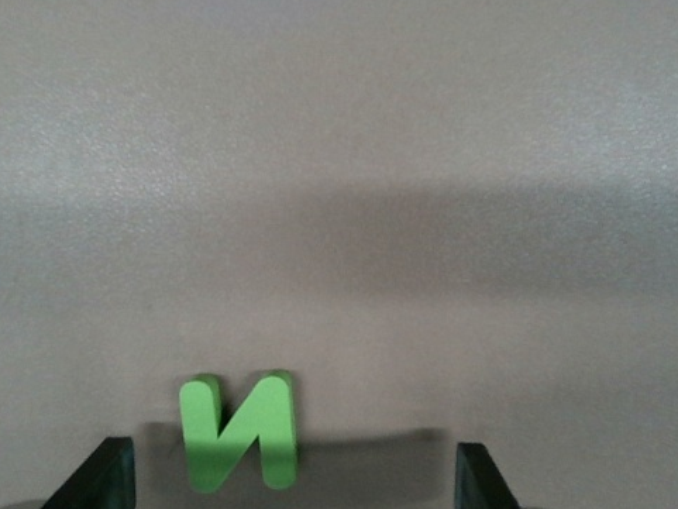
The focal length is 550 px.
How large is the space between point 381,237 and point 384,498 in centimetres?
7.5

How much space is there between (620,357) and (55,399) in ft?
0.526

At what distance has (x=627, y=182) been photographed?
0.148 m

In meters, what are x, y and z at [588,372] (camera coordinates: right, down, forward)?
(0.070, 0.033, 0.153)

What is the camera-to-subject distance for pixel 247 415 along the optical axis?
0.480 ft

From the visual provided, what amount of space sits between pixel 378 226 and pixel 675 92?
86 mm

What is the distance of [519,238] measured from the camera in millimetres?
149

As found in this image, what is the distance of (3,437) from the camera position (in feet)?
0.505

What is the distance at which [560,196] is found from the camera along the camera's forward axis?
148 mm

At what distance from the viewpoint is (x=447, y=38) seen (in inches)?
5.68

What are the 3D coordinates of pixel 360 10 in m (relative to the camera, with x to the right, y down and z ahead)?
(0.005, -0.064, 0.143)

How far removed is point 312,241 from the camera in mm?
150

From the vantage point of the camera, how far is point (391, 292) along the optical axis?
5.95 inches

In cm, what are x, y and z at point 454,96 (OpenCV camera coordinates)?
(3.1, -4.2, 14.6)

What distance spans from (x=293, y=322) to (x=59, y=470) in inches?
3.20

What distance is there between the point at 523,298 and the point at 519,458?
4.7cm

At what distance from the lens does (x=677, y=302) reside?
15.1 centimetres

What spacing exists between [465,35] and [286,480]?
128 millimetres
